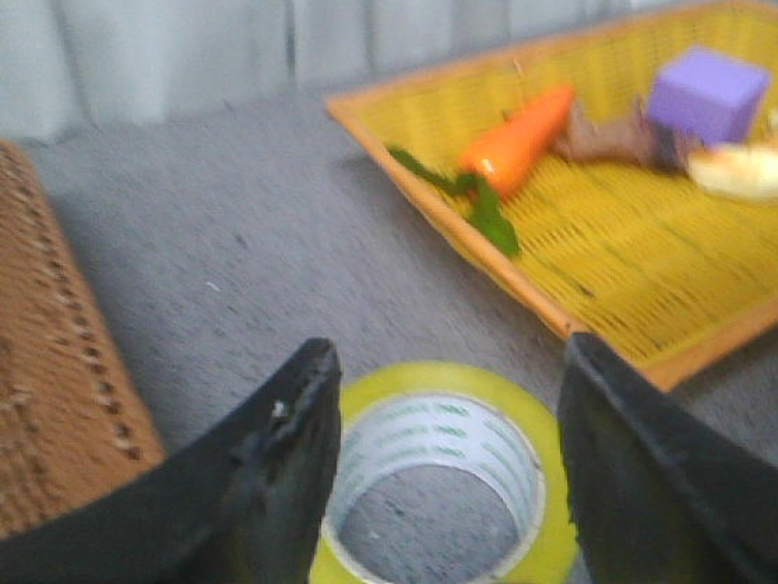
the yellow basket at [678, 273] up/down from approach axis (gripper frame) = down by 101 mm
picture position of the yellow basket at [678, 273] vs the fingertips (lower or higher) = higher
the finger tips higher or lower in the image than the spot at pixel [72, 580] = higher
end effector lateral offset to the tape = left by 8 mm
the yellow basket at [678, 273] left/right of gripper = right
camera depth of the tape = 301 mm
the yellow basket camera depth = 411 mm
